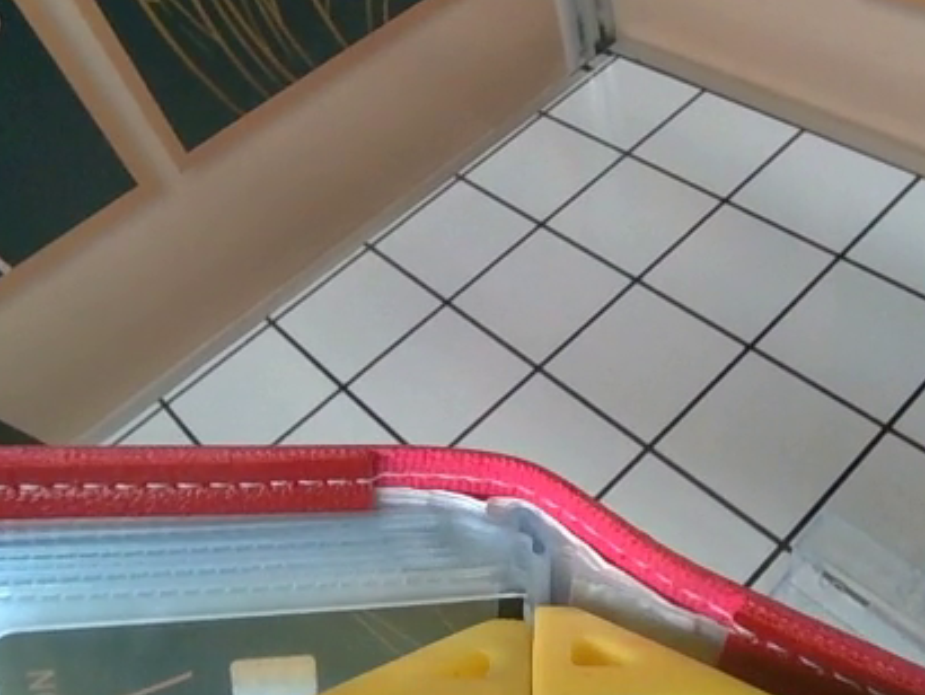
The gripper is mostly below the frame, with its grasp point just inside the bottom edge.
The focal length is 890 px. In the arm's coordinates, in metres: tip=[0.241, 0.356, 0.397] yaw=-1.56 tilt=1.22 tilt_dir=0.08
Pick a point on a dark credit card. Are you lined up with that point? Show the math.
Dark credit card: at (215, 684)
Going straight down, the gripper lands: below the picture
Offset right in the picture ≈ -0.033 m
Offset up in the picture ≈ -0.002 m
Picture right, in the arm's axes = (cos(yaw), sin(yaw)) = (cos(-1.56), sin(-1.56)) = (0.011, -1.000)
Picture up, in the arm's axes = (-sin(yaw), cos(yaw)) = (1.000, 0.011)
Move = offset right × picture right + offset up × picture up = -0.033 × (0.011, -1.000) + (-0.002) × (1.000, 0.011) = (-0.002, 0.033) m
New position = tip + move = (0.241, 0.356) + (-0.002, 0.033) = (0.239, 0.389) m
Length of the move = √((-0.002)² + 0.033²) = 0.033 m
Lined up (within 0.02 m)? 0.033 ≥ 0.02, so no
